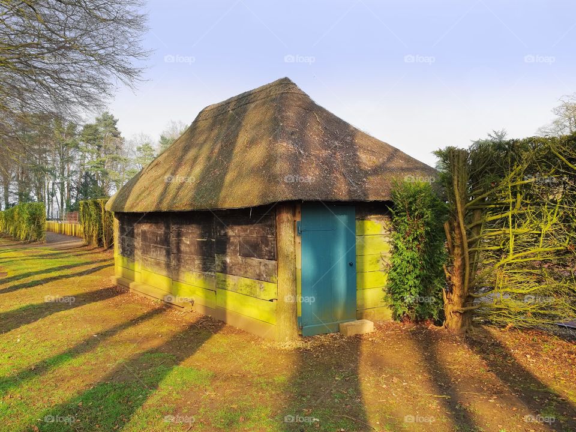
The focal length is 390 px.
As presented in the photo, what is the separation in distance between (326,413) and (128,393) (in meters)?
2.48

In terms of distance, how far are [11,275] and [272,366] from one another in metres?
13.2

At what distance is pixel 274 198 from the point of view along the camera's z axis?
6.25 metres

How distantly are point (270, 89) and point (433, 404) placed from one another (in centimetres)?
741

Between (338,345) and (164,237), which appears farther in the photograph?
(164,237)

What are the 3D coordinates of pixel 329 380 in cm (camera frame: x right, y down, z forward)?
(57, 224, 525)

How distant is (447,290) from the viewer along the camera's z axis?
728 centimetres

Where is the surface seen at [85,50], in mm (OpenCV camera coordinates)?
(-5606, -4576, 10695)

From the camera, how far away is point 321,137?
809 cm

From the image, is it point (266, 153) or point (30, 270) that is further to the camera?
point (30, 270)

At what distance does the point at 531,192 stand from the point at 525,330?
8.71 feet

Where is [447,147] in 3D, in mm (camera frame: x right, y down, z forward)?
(2806, -1195, 6781)

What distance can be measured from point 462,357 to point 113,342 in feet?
19.5

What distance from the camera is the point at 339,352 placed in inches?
250

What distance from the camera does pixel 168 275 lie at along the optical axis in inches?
400

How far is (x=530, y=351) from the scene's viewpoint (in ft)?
19.9

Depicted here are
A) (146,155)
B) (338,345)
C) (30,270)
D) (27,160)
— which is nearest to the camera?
(338,345)

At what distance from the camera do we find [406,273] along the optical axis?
7.62 m

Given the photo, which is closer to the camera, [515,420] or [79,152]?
[515,420]

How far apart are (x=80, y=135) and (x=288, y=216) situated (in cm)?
1148

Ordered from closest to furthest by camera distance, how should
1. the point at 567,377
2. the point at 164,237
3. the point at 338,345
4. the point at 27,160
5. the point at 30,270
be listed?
the point at 567,377 < the point at 338,345 < the point at 164,237 < the point at 27,160 < the point at 30,270

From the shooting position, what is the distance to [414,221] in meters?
7.50

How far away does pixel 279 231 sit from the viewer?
262 inches
